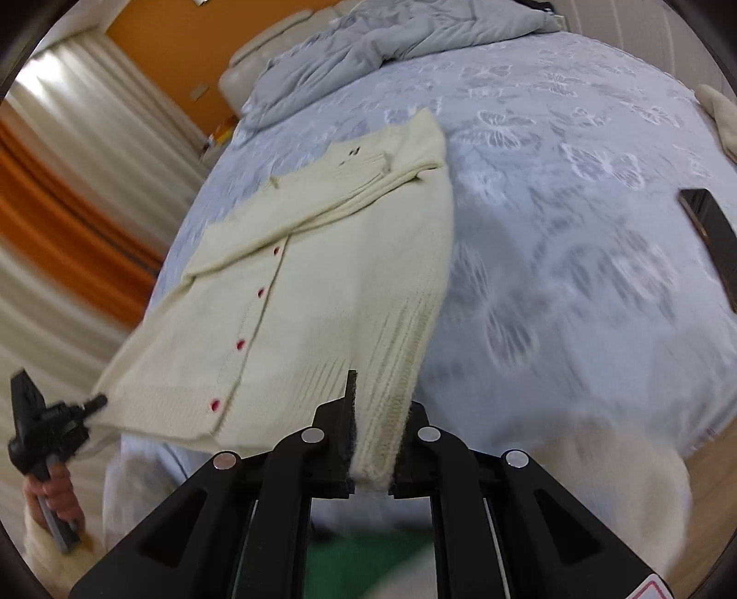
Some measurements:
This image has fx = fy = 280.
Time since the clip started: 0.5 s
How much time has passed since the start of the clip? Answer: 0.5 s
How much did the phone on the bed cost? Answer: The photo can't show what the phone cost.
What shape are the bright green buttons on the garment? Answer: The buttons are red, and they look round.
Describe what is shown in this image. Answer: Two black grippers, one in front and one held by a hand at the left, are at the edges of a cream knitted garment laid out on a bed with a patterned cover.
Let me check the distance from point [259, 170] to the bed @ [576, 193]. Answer: approximately 73.8 cm
